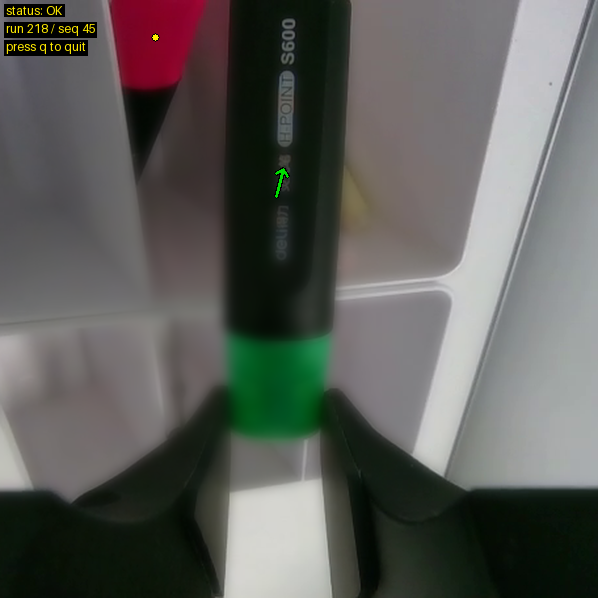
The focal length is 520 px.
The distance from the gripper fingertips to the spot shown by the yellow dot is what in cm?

around 10.6 centimeters

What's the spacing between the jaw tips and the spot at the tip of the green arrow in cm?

around 6.7 centimeters

